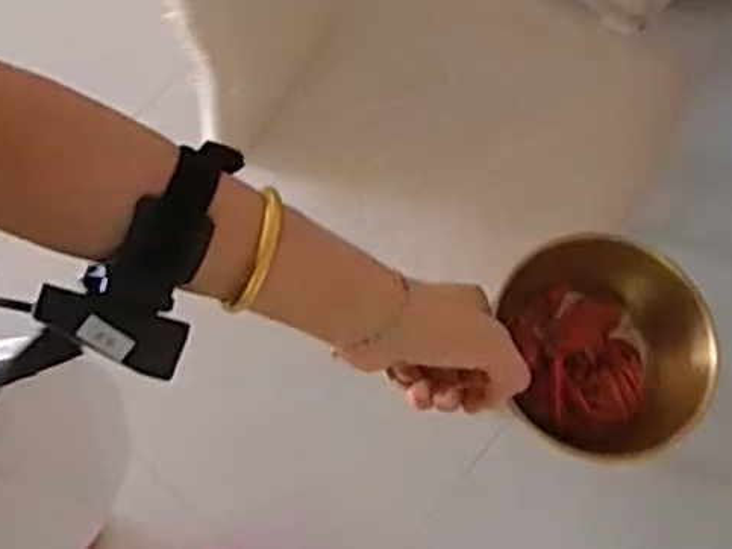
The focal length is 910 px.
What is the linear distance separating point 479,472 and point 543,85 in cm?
72.4

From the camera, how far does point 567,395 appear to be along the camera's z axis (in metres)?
0.560

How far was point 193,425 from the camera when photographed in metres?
1.512

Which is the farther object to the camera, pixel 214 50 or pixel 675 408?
pixel 214 50

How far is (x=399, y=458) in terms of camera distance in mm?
1583

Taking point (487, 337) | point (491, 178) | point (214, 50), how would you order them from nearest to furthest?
point (487, 337)
point (214, 50)
point (491, 178)

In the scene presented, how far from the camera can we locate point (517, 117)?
1.080 m

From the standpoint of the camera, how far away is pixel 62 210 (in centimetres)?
38.8

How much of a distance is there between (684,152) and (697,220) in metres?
0.130

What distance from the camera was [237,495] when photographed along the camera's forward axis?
1.524 metres

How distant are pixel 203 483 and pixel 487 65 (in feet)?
2.725

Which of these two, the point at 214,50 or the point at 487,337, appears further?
the point at 214,50

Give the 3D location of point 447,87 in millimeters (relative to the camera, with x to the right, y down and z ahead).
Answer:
(97, -222, 1082)

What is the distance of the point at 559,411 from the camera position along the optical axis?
21.68 inches

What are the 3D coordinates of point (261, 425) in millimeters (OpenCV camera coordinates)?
(-178, 257, 1552)

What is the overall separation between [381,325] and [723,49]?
1417 millimetres

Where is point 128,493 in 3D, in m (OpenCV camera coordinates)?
(-0.383, 0.352, 1.465)

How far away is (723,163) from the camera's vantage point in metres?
1.672

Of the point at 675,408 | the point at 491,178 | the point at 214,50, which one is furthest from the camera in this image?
the point at 491,178

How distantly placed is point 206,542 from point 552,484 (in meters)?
0.580

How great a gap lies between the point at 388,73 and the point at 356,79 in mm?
38

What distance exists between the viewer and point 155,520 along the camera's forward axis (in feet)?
4.811

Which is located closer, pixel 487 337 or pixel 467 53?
pixel 487 337
